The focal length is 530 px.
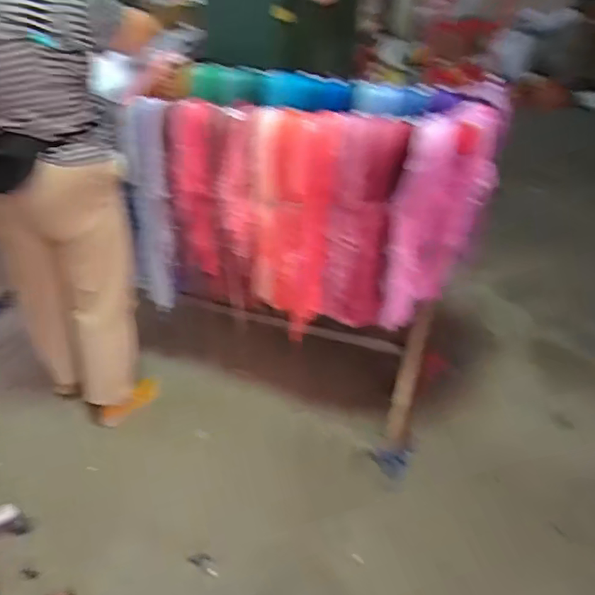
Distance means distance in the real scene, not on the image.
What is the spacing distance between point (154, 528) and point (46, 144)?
1.042 meters

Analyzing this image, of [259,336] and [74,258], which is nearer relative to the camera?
[74,258]

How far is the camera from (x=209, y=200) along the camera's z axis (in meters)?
1.405

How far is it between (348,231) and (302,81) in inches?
15.86

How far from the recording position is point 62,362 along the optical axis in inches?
64.91

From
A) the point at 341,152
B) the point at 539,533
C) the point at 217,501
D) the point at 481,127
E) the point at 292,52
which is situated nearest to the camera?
the point at 481,127

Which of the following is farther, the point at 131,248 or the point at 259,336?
the point at 259,336

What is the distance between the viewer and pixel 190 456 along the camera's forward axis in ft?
5.151

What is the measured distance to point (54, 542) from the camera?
1.435 metres

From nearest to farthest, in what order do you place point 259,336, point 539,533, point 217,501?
1. point 539,533
2. point 217,501
3. point 259,336

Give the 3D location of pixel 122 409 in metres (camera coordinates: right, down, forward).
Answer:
(-0.552, 0.354, 1.662)

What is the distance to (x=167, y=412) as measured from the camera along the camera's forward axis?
1643 millimetres

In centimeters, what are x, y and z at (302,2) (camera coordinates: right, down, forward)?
(1.9, -105.6, 189.0)

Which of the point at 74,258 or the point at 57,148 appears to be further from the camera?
the point at 74,258

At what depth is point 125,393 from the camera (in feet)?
5.429

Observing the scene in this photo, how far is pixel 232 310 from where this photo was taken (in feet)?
5.400

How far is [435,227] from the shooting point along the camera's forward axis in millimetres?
1191

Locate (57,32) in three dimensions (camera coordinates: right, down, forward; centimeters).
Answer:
(-49.7, -55.0, 109.5)

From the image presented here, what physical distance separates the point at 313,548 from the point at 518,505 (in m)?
0.552

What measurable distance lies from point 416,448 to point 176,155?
1061 millimetres

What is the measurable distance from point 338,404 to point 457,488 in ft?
1.434

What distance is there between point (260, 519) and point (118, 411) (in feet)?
1.858

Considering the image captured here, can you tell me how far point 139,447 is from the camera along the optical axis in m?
1.597
